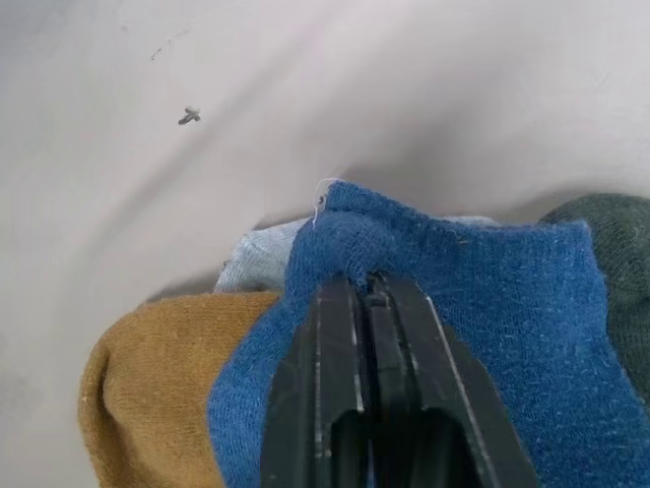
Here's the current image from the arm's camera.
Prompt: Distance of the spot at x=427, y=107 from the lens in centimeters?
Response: 15.1

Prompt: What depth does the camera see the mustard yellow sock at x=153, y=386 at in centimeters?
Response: 12.2

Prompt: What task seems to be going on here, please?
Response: The gripper seems to be picking up or placing a sock-like item among others.

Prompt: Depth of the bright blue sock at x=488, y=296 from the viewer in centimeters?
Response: 9.9

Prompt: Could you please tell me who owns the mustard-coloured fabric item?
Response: I'm sorry, but I can't tell who owns it from the photo.

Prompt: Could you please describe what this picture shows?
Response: A dark gripper is closed on a blue knitted fabric item that looks like a sock, with mustard, light grey-blue and dark green fabric items around it on a pale surface.

